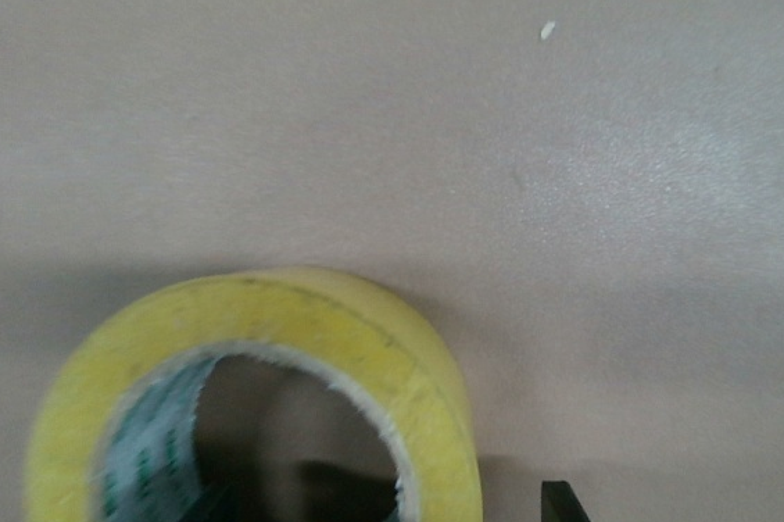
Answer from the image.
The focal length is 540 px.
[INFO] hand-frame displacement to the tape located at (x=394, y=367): 4 millimetres right / 51 millimetres up / 47 millimetres back
